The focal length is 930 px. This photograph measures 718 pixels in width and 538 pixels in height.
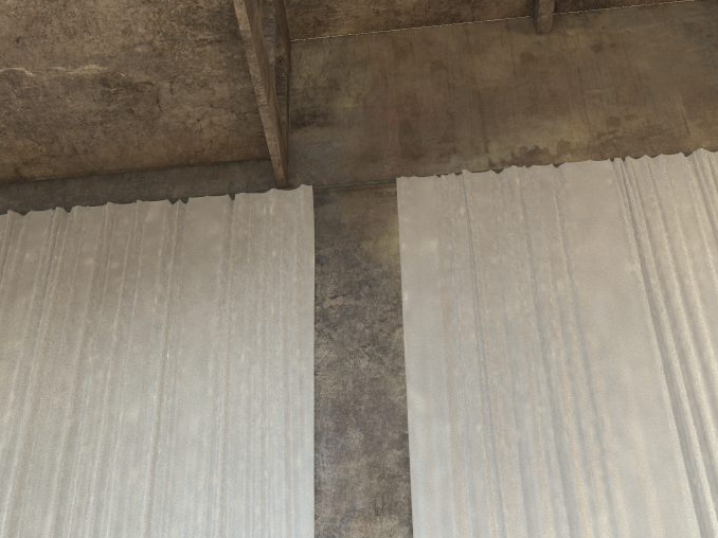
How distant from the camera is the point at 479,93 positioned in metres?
12.1

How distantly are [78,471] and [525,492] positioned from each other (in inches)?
171

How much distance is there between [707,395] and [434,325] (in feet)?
9.07

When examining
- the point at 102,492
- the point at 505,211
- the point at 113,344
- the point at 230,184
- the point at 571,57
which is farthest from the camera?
the point at 571,57

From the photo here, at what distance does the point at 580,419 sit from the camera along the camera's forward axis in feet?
29.0

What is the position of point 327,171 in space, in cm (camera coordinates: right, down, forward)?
(-38, -117, 1147)

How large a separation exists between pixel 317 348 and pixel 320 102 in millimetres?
3813

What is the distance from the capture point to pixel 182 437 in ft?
29.9

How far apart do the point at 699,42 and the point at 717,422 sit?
5.63 meters

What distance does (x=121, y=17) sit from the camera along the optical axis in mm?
10090

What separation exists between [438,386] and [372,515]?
148 cm

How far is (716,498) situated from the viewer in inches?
324

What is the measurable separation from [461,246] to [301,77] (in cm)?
370

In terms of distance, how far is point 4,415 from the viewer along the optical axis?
31.2 feet

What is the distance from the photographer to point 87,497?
8.83 m

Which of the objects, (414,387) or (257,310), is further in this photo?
(257,310)

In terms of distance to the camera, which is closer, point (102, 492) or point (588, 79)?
point (102, 492)

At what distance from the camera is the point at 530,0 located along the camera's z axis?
12.7m

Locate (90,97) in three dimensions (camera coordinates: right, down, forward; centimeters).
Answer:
(-306, -192, 1089)

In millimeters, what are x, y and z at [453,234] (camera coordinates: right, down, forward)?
(1047, -369, 10410)

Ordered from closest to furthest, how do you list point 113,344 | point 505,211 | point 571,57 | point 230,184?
point 113,344 < point 505,211 < point 230,184 < point 571,57

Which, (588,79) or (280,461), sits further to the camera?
(588,79)

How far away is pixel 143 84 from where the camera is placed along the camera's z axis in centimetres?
1077
